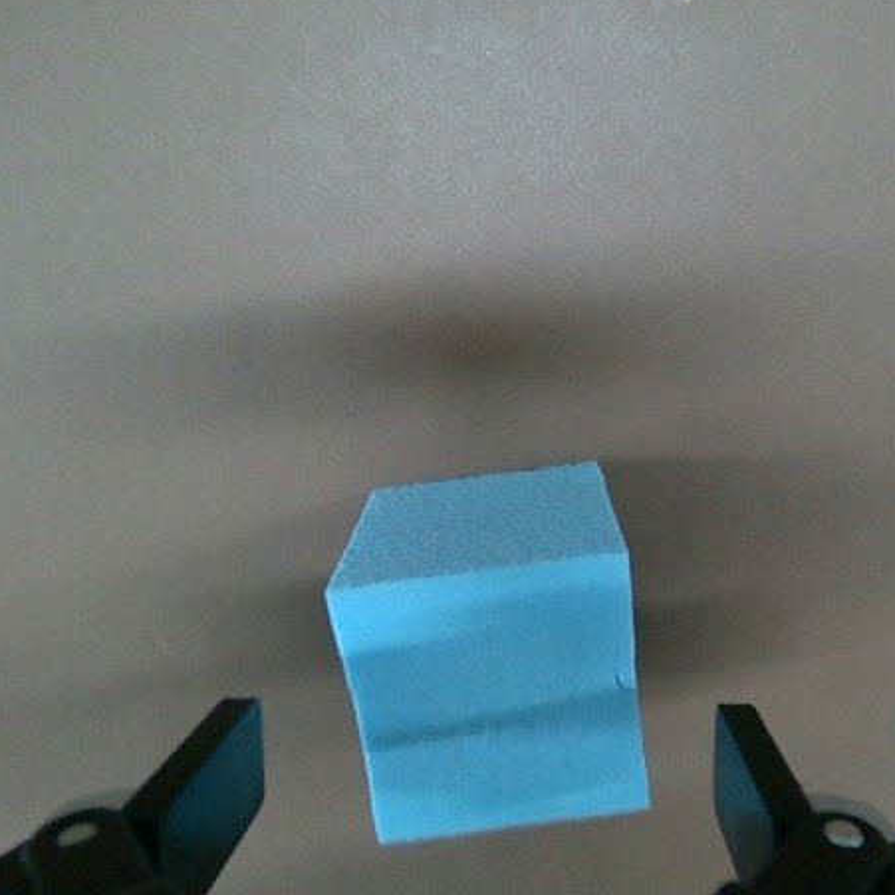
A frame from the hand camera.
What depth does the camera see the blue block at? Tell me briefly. From where the picture was taken, the blue block is about 15.1 centimetres away.
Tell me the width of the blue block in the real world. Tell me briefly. Edge to edge, the blue block spans 5.7 centimetres.
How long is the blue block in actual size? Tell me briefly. Physically, the blue block is about 8.3 centimetres in length.
